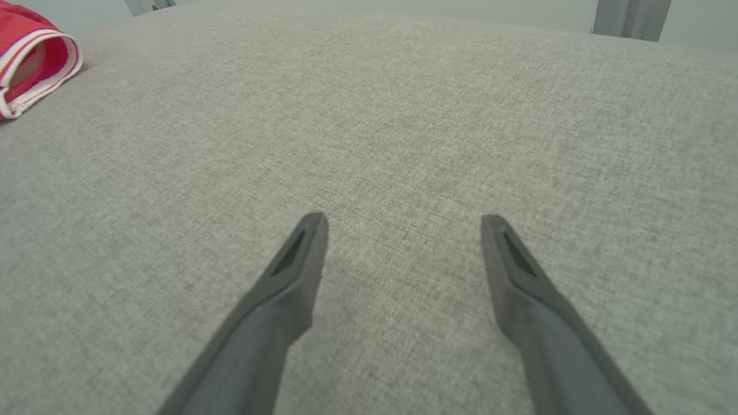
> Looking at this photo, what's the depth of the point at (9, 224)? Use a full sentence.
From where the picture was taken, the point at (9, 224) is about 17.2cm away.
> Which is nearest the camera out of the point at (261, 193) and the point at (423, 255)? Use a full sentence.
In the depth comparison of the point at (261, 193) and the point at (423, 255), the closer one is the point at (423, 255).
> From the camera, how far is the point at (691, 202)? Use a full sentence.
In camera coordinates, the point at (691, 202) has a depth of 11.0cm.
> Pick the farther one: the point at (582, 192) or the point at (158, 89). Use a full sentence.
Between the point at (158, 89) and the point at (582, 192), the one that lies farther from the camera is the point at (158, 89).
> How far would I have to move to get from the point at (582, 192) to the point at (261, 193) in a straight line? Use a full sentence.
Going straight from the point at (582, 192) to the point at (261, 193) covers 11.3cm.
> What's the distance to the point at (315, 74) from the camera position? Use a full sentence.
The distance from the camera to the point at (315, 74) is 21.6cm.
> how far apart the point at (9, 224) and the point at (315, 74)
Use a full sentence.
The 3D distance between the point at (9, 224) and the point at (315, 74) comes to 15.7cm.
